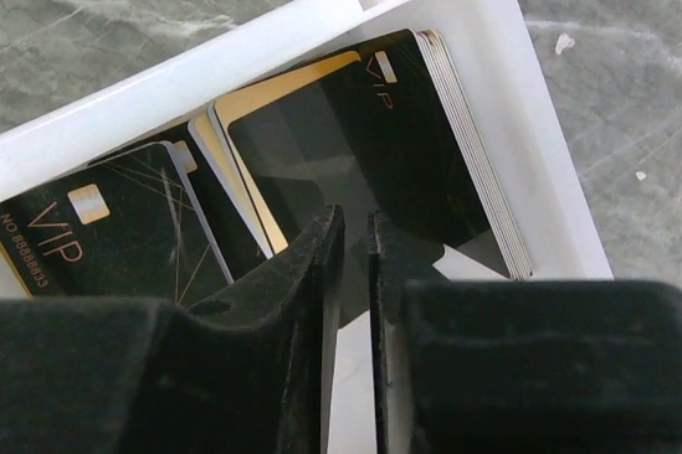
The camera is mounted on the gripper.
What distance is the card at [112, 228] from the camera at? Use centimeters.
The photo places the card at [112, 228] at a depth of 14.3 cm.
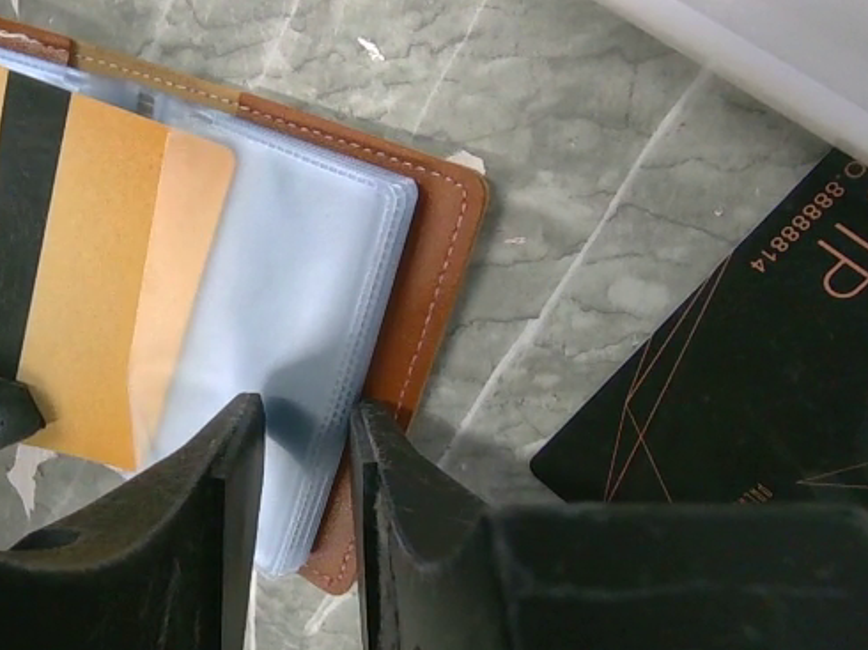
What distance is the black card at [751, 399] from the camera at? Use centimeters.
The photo places the black card at [751, 399] at a depth of 12.2 cm.
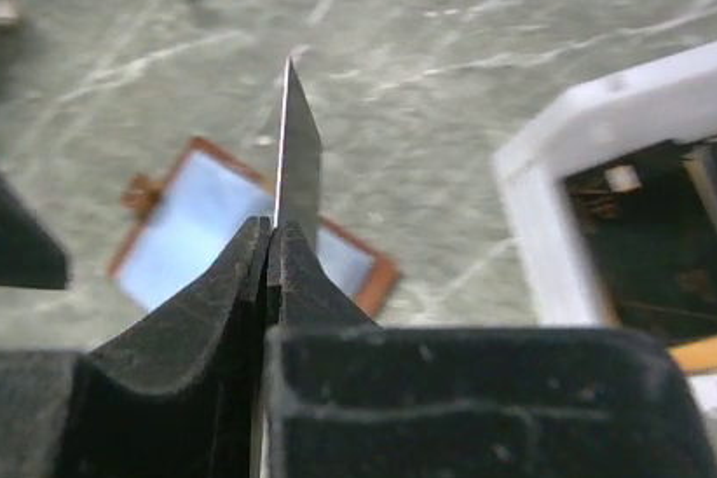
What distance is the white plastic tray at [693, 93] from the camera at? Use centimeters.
The photo places the white plastic tray at [693, 93] at a depth of 26.5 cm.
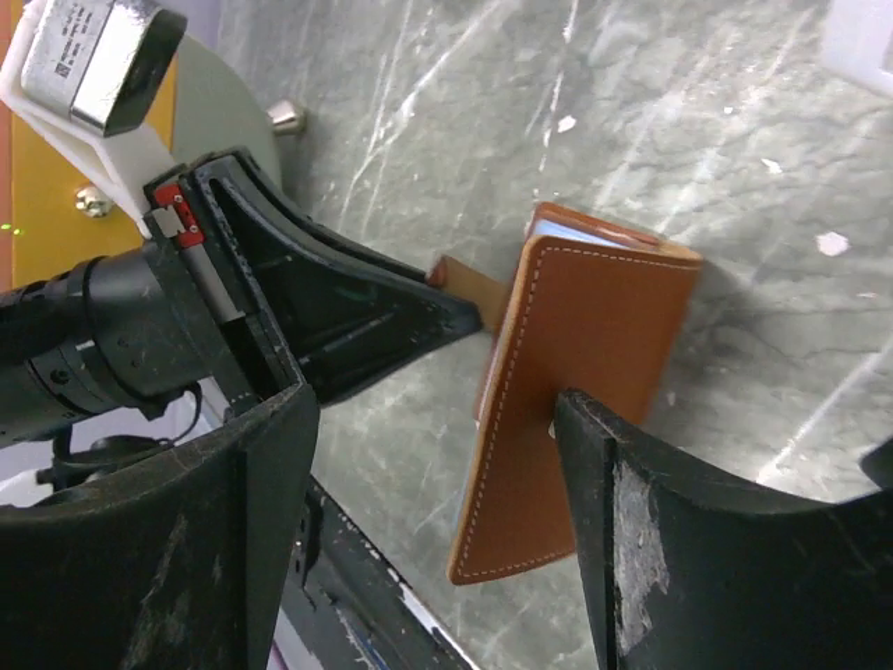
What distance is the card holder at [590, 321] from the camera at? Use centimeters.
The photo places the card holder at [590, 321] at a depth of 14.8 cm.
